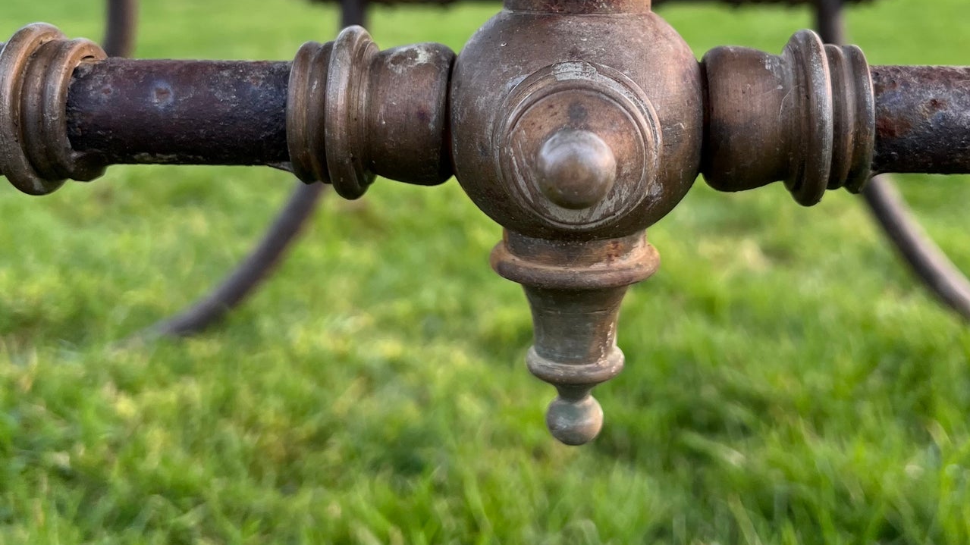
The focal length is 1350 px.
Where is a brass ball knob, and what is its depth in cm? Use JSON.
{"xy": [576, 169], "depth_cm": 23.5}
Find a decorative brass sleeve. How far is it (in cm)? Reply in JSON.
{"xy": [789, 119], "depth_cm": 27.2}
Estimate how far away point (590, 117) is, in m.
0.25
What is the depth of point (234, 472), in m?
0.40
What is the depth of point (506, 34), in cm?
27.0
